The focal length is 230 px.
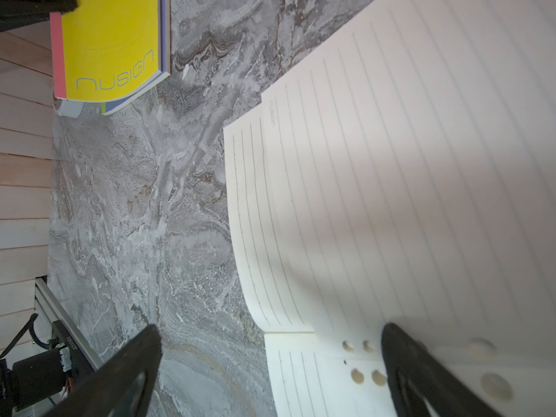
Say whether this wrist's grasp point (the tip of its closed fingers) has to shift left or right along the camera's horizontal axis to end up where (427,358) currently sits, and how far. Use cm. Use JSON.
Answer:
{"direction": "right", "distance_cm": 4.8}

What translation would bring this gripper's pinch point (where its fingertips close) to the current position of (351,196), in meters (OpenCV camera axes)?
(0.037, -0.055, 0.019)

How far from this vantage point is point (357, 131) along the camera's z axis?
0.11 meters

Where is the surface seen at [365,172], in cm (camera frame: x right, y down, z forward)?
(4.1, -1.6, 10.9)

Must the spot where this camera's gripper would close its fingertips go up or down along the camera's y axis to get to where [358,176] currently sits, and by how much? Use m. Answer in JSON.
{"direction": "up", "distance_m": 0.064}

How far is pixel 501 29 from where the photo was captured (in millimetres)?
83

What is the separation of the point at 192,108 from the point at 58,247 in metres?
0.45

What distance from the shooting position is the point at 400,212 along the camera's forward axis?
10.3cm

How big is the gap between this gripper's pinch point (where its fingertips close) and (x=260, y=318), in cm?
6.5

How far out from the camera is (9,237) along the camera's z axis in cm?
49.9

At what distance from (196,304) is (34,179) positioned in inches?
23.55

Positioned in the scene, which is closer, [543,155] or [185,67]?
[543,155]

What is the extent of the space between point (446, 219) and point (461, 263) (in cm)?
1.7

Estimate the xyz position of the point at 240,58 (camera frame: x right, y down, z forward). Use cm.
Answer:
(-2.8, -10.4, 17.1)

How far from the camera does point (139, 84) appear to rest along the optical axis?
9.34 inches

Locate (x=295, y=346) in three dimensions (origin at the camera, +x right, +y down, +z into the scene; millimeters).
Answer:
(10, 77, 141)

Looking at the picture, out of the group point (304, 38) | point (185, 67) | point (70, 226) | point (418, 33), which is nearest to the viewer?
point (418, 33)

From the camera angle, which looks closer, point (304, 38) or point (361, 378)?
point (361, 378)

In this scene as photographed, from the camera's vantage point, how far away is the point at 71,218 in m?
0.40

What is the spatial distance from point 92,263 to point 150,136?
223mm

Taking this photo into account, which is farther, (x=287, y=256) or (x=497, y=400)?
(x=287, y=256)

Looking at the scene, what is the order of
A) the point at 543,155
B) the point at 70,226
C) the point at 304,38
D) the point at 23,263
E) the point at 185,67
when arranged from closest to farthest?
the point at 543,155 < the point at 304,38 < the point at 185,67 < the point at 70,226 < the point at 23,263

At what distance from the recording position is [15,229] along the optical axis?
1.650 ft

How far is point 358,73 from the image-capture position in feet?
0.37

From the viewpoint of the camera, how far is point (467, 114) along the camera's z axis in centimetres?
8.7

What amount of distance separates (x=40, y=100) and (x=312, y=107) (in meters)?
0.71

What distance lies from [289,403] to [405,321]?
0.09 metres
